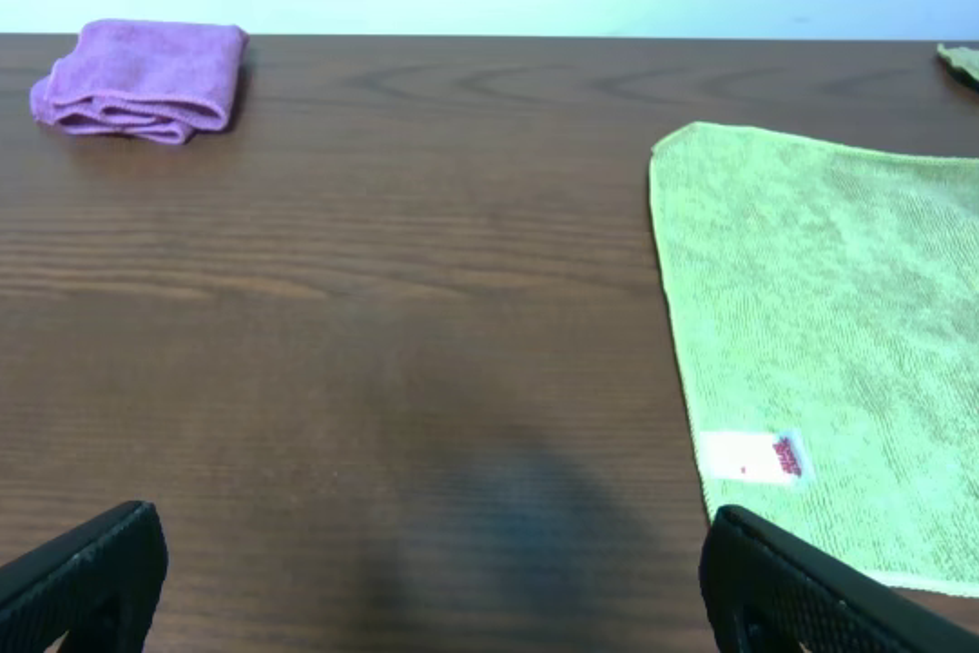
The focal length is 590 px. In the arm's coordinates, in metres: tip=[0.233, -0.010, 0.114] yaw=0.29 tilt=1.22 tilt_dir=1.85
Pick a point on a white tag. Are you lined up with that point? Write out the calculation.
White tag: pixel (740, 456)
Going straight down, the gripper lands: below the image
Gap right in the image ≈ 0.136 m
Gap up in the image ≈ 0.092 m
Image right, in the arm's axes = (cos(yaw), sin(yaw)) = (cos(0.29), sin(0.29)) = (0.958, 0.286)
Image up, in the arm's axes = (-sin(yaw), cos(yaw)) = (-0.286, 0.958)
Move = gap right × image right + gap up × image up = 0.136 × (0.958, 0.286) + 0.092 × (-0.286, 0.958) = (0.104, 0.127) m
Goal = tip + move = (0.233, -0.010) + (0.104, 0.127) = (0.337, 0.117) m
Length of the move = √(0.104² + 0.127²) = 0.164 m
Lined up (within 0.02 m)? 0.164 ≥ 0.02, so no
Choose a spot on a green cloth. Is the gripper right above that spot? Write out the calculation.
Green cloth: pixel (833, 242)
Going straight down, the gripper lands: below the image
Gap right in the image ≈ 0.246 m
Gap up in the image ≈ 0.239 m
Image right, in the arm's axes = (cos(yaw), sin(yaw)) = (cos(0.29), sin(0.29)) = (0.958, 0.286)
Image up, in the arm's axes = (-sin(yaw), cos(yaw)) = (-0.286, 0.958)
Move = gap right × image right + gap up × image up = 0.246 × (0.958, 0.286) + 0.239 × (-0.286, 0.958) = (0.167, 0.299) m
Goal = tip + move = (0.233, -0.010) + (0.167, 0.299) = (0.400, 0.289) m
Length of the move = √(0.167² + 0.299²) = 0.342 m
Lined up (within 0.02 m)? 0.342 ≥ 0.02, so no
